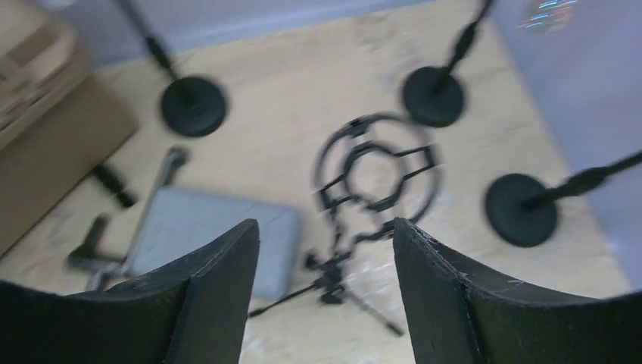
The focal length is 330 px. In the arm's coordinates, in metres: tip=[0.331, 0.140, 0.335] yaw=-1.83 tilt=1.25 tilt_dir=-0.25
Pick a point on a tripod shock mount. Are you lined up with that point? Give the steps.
Tripod shock mount: at (376, 203)
Going straight down, the gripper lands at: (328, 303)
Offset right in the image ≈ 0.038 m
Offset up in the image ≈ 0.056 m
Image right, in the arm's axes = (cos(yaw), sin(yaw)) = (cos(-1.83), sin(-1.83)) = (-0.256, -0.967)
Image up, in the arm's axes = (-sin(yaw), cos(yaw)) = (0.967, -0.256)
Move = offset right * image right + offset up * image up = 0.038 * (-0.256, -0.967) + 0.056 * (0.967, -0.256) = (0.044, -0.051) m
Target = tip + move = (0.331, 0.140) + (0.044, -0.051) = (0.375, 0.089) m
Distance to move = sqrt(0.044^2 + (-0.051)^2) = 0.067 m
Lined up (within 0.02 m)? 0.067 >= 0.02, so no
